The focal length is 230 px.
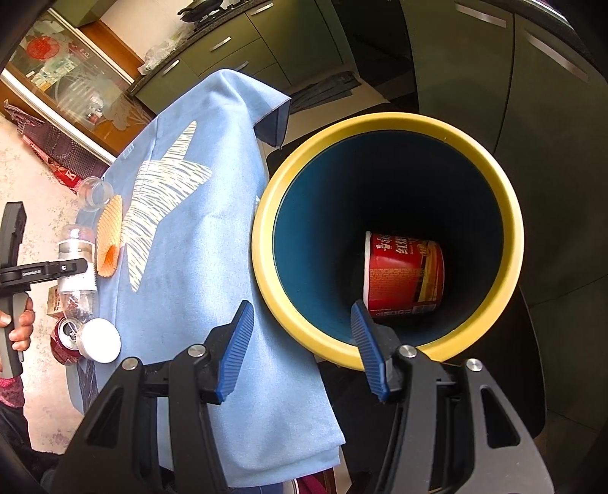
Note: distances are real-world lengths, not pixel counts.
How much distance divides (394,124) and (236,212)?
177mm

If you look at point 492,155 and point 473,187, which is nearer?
point 473,187

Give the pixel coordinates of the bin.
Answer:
[509, 236]

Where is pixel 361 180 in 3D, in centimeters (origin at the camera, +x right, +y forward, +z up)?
(7.2, 26.7, 8.2)

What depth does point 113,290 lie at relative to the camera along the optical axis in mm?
225

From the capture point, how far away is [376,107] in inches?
41.88

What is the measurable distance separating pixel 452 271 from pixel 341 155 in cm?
19.6

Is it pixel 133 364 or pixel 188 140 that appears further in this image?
pixel 188 140

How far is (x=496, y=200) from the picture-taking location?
5.54 inches

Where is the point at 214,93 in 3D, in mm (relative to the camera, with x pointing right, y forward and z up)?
(-128, 272, 229)

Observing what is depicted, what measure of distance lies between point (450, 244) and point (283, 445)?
0.909 feet

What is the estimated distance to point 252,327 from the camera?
0.376 feet

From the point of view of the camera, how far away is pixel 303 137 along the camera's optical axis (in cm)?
119.6

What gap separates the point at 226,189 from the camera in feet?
0.651

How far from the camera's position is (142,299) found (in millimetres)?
187

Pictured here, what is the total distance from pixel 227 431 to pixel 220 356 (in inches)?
3.52

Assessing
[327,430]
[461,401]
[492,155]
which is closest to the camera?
[461,401]

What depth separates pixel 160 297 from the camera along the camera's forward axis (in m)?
0.175
